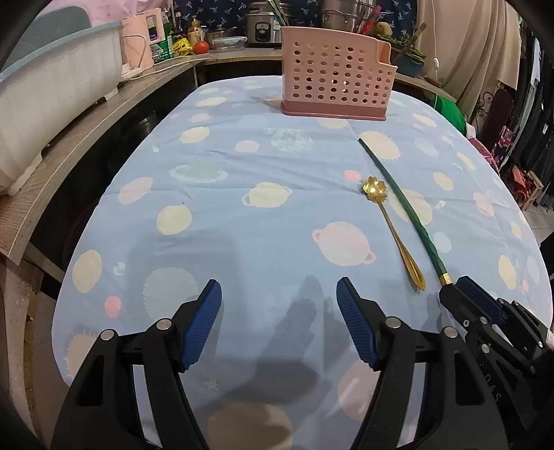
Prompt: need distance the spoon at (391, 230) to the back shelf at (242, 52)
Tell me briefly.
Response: Looks like 34.8 in.

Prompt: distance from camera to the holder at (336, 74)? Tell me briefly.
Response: 9.8 in.

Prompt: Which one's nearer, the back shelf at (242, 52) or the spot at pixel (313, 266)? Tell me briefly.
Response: The spot at pixel (313, 266) is closer to the camera.

